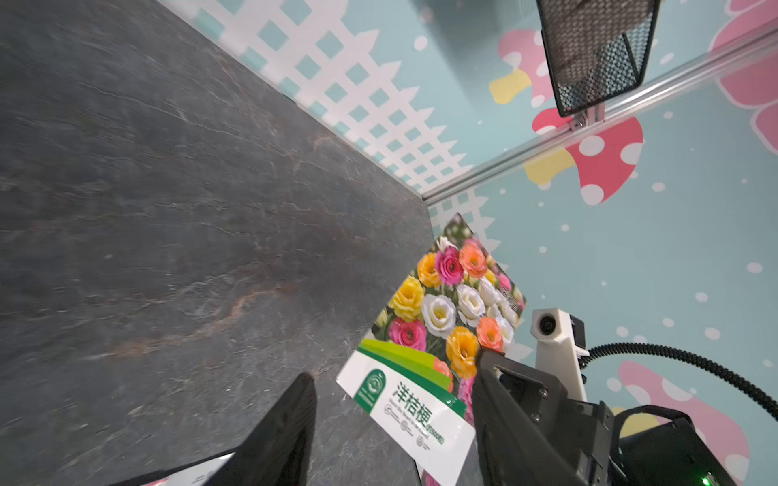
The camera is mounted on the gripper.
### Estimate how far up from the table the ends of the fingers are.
20.8cm.

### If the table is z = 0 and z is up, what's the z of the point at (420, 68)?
17.6cm.

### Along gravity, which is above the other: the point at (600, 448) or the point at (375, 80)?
The point at (600, 448).

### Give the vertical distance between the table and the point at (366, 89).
8.0cm.

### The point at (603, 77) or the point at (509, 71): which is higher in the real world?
The point at (603, 77).

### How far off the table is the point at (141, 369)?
0.0cm.

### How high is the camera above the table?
27.0cm.

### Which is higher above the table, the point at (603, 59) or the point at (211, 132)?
The point at (603, 59).

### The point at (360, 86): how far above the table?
7.7cm.

